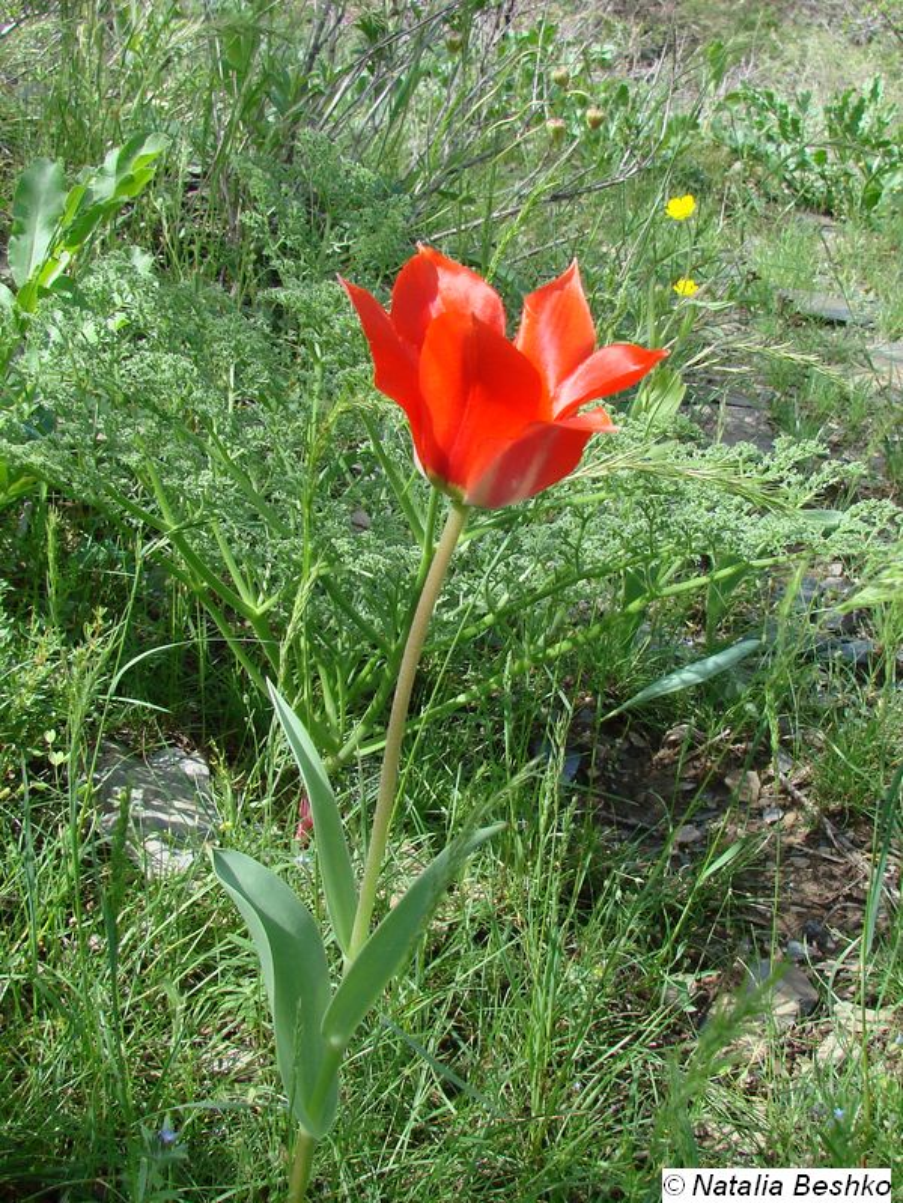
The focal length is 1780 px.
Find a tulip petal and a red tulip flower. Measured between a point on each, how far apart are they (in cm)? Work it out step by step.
Tulip petal: at (474, 396), depth: about 45.6 cm
Red tulip flower: at (492, 379), depth: about 45.0 cm
Offset in the image plane: about 0.6 cm
Depth offset = 45.6 - 45.0 = 0.6 cm
Total distance = sqrt(offset in the image plane^2 + depth offset^2) = sqrt(0.6^2 + 0.6^2) = 0.8 cm
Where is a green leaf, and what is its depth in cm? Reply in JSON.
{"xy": [286, 984], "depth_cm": 49.0}
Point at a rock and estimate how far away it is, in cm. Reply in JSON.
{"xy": [157, 806], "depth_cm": 71.7}
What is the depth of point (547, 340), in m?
0.496
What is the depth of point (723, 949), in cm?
70.3
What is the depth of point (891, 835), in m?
0.763
